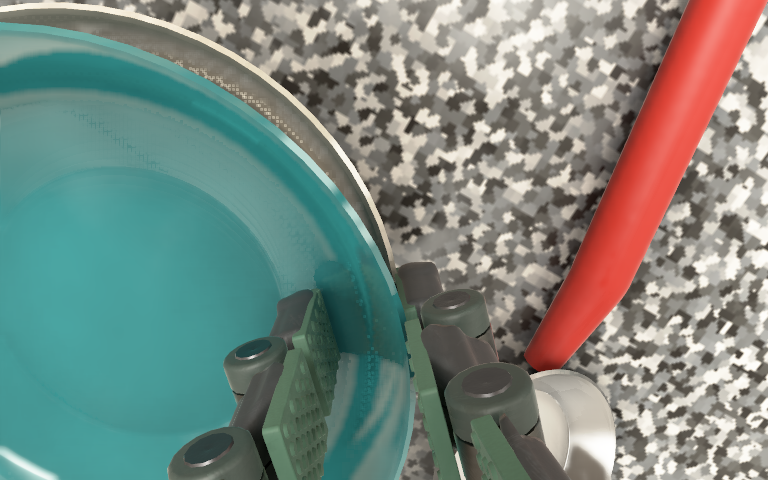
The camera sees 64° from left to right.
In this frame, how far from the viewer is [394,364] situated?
0.161 m

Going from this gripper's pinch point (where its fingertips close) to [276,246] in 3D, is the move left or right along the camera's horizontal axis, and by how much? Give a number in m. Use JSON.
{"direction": "left", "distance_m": 0.028}

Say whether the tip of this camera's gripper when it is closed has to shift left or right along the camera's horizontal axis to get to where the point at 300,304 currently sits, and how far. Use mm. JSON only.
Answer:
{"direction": "left", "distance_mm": 18}

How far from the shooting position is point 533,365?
0.748 ft

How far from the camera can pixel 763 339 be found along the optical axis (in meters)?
0.242

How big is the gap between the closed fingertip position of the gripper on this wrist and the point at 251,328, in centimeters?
5.0

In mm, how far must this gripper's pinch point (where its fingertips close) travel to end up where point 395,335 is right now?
17

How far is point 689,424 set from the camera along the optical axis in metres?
0.253

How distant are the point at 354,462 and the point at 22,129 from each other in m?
0.136

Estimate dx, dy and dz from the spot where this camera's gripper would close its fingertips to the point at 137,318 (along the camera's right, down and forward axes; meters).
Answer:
(-0.076, -0.003, 0.033)

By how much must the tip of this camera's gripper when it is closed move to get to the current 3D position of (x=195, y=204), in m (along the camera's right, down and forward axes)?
(-0.052, -0.039, 0.018)

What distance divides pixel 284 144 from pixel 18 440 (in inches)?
6.21

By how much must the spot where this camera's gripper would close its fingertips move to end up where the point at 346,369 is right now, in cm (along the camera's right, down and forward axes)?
(-0.7, 1.3, 2.5)

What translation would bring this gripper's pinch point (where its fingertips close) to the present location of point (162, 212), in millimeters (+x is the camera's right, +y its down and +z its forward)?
(-63, -37, 20)

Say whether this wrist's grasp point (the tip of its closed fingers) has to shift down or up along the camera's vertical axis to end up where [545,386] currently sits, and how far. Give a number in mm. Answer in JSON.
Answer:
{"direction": "down", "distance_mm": 28}

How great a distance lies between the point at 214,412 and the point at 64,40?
5.21 inches

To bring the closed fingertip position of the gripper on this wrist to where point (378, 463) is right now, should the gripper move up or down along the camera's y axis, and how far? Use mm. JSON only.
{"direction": "down", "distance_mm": 35}

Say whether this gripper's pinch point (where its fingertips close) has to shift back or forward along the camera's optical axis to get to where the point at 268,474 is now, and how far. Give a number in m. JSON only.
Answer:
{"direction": "back", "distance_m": 0.043}

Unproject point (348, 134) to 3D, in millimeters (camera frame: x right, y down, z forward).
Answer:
(-13, -38, 218)

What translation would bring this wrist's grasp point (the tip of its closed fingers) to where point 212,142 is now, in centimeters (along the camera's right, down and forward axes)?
(-4.3, -5.6, 0.3)
